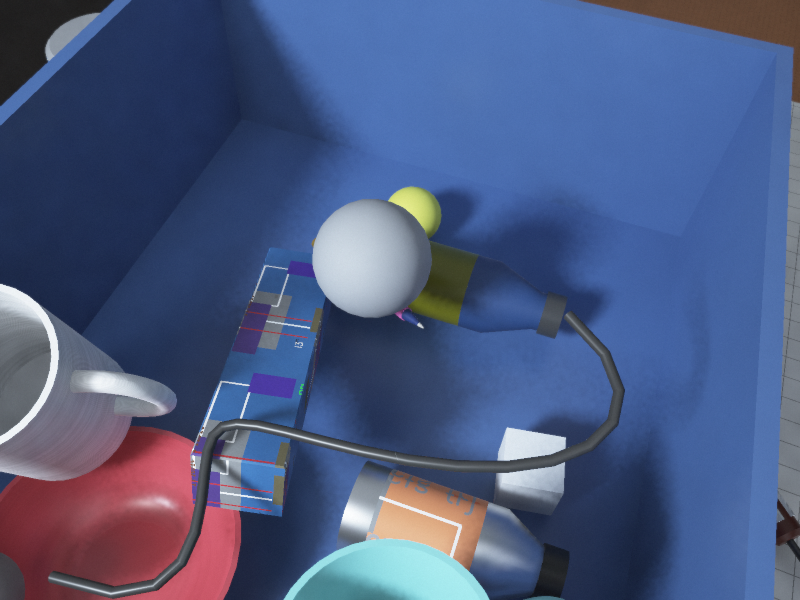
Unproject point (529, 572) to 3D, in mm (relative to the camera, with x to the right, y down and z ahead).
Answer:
(67, 141, 373)

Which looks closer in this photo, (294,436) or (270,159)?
(294,436)

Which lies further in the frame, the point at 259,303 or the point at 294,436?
the point at 259,303

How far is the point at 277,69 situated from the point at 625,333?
337mm

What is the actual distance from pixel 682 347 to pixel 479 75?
234 mm

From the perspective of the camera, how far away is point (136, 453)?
416 millimetres

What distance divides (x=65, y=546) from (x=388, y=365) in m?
0.220

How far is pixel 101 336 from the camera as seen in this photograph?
496 mm

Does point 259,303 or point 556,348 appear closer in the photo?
point 259,303

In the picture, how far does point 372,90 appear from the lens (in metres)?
0.561

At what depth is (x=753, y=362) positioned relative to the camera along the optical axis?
30.9 centimetres

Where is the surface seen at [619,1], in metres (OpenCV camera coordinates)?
(0.649, -0.882, 2.138)

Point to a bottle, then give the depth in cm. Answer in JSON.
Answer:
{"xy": [454, 532], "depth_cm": 37.3}

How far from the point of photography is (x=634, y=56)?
0.467 m

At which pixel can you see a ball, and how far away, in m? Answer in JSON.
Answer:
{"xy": [372, 258], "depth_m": 0.373}

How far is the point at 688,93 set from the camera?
474 mm

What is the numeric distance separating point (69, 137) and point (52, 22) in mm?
519

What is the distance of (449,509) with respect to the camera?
0.380m

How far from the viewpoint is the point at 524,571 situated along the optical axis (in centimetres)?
37.2
